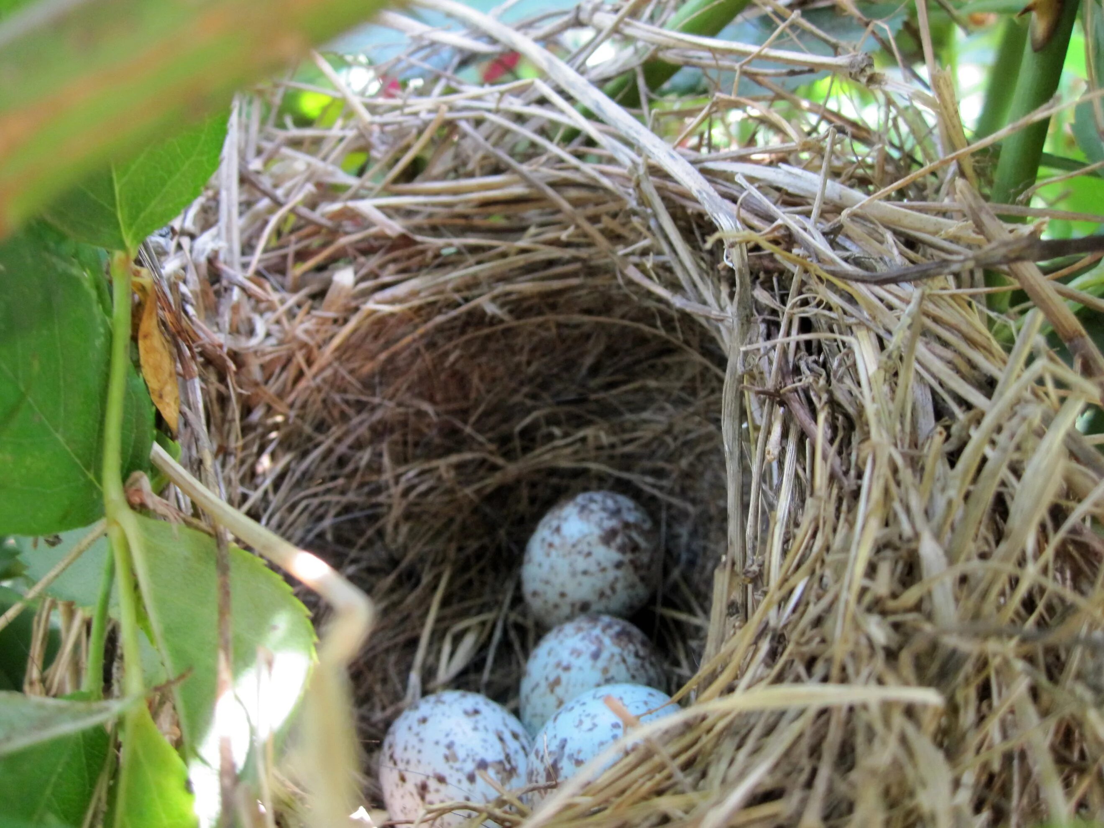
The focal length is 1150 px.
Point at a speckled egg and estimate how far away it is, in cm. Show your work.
Position in the image: (587, 732)
Edge pixels: (529, 774), (654, 689)
Size in the image = √((654 − 529)² + (774 − 689)²) = 151 px
Real size ≈ 1.7 cm
Distance from the camera = focal length × real size ÷ size in the image = 1150 × 1.7 ÷ 151 = 12.9 cm
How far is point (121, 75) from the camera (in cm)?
6.6
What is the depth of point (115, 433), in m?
0.101
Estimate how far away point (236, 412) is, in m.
0.140
